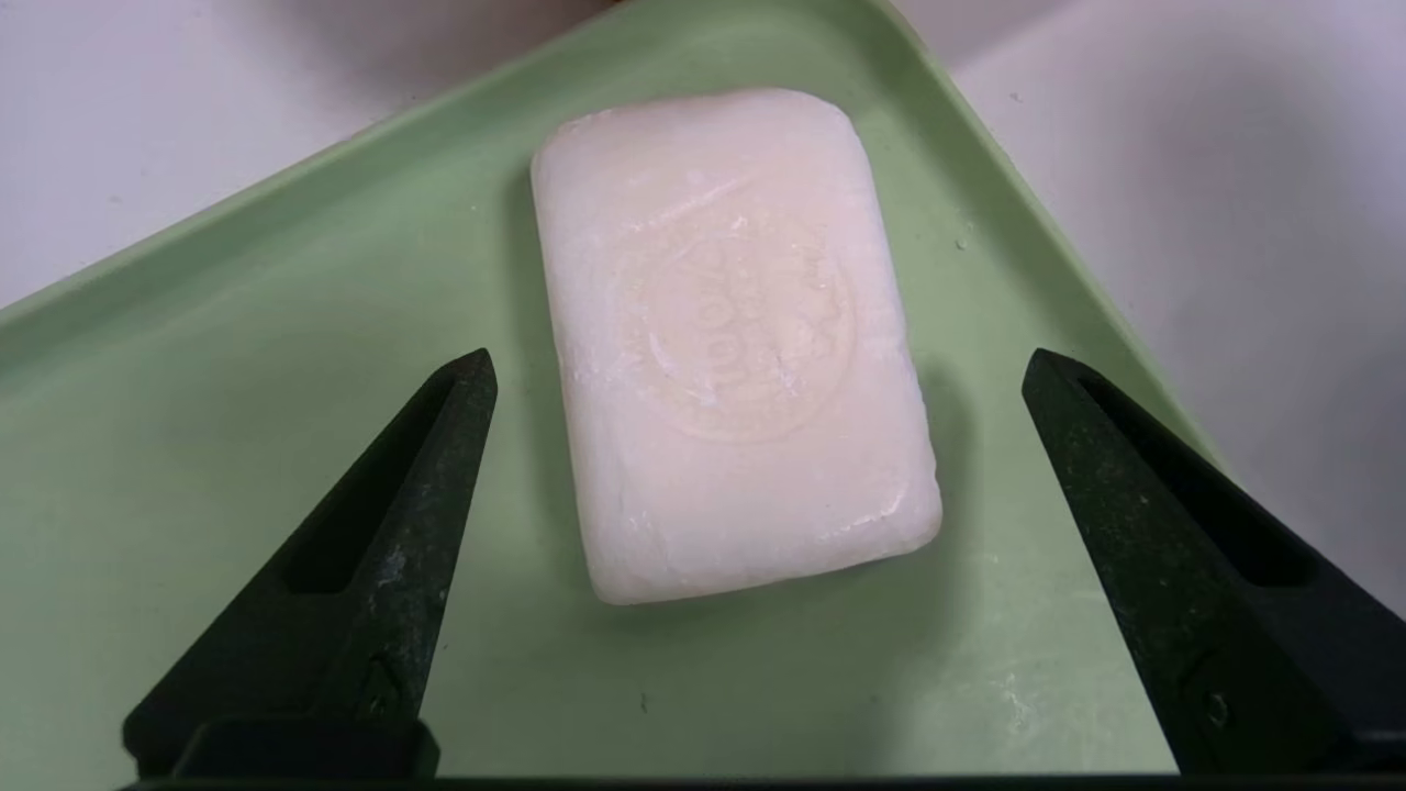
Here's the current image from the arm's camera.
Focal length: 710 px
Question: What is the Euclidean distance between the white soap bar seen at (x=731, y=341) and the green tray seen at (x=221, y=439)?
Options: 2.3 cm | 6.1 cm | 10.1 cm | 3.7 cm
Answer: 10.1 cm

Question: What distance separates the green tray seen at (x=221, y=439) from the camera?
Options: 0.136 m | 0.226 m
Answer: 0.136 m

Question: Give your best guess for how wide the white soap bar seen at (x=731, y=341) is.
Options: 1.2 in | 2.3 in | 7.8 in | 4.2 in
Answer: 2.3 in

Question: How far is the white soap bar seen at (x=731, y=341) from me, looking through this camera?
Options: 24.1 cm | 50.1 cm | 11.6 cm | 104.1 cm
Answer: 11.6 cm

